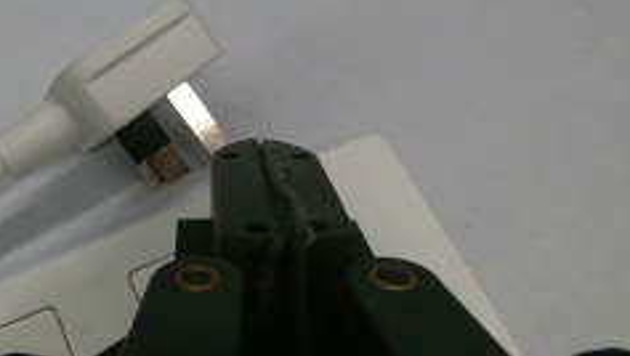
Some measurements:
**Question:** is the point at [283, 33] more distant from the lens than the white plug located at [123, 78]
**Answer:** yep

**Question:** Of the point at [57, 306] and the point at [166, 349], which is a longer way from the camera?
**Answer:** the point at [57, 306]

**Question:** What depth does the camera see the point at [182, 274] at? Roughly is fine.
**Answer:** 72mm

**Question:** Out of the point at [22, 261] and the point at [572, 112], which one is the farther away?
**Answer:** the point at [572, 112]

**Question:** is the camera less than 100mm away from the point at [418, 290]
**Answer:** yep

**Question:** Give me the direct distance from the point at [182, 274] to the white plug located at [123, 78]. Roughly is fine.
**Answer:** 57mm

